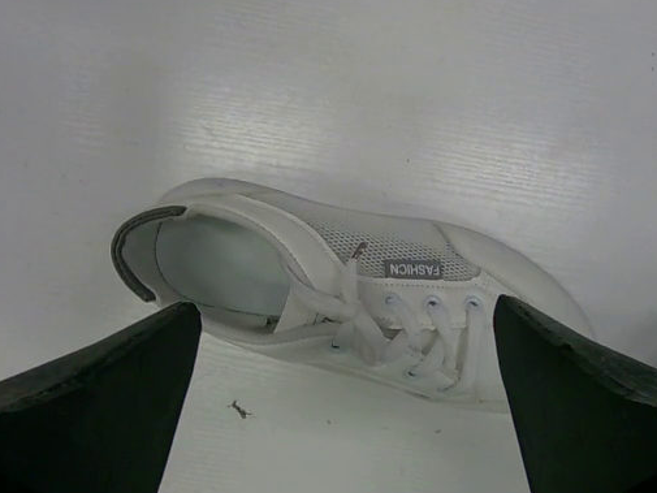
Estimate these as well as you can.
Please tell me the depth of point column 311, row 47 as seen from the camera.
Depth: 28.0 cm.

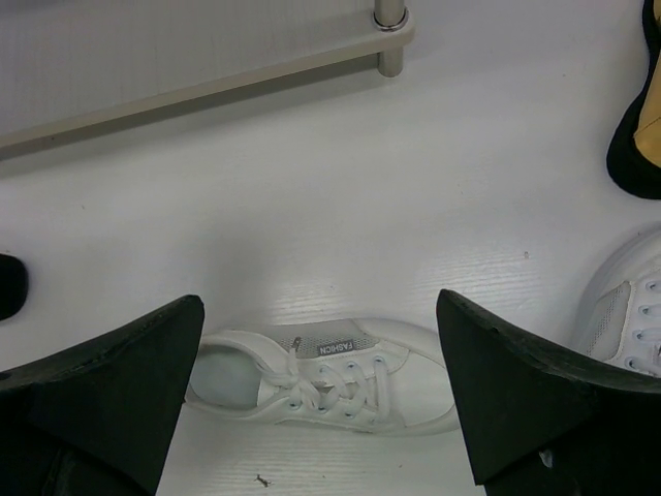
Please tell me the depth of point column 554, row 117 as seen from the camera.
Depth: 36.5 cm.

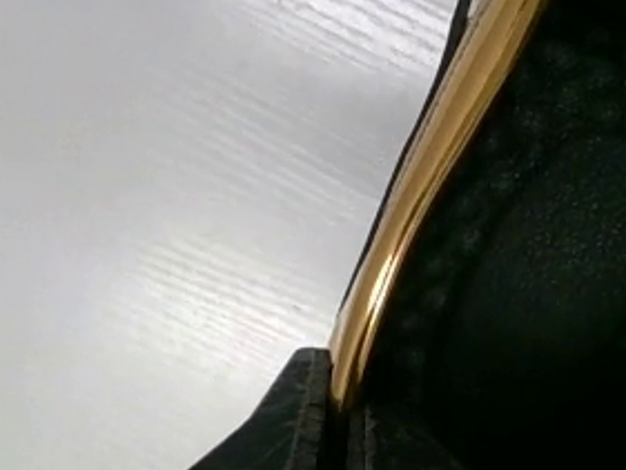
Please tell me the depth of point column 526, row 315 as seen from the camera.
Depth: 16.0 cm.

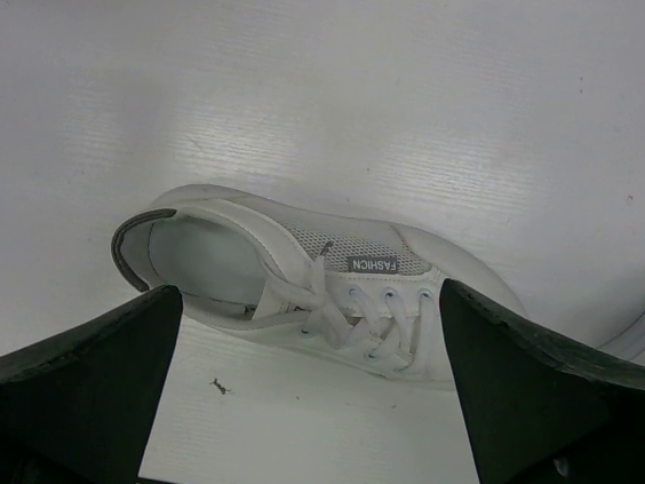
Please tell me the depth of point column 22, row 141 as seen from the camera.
Depth: 28.8 cm.

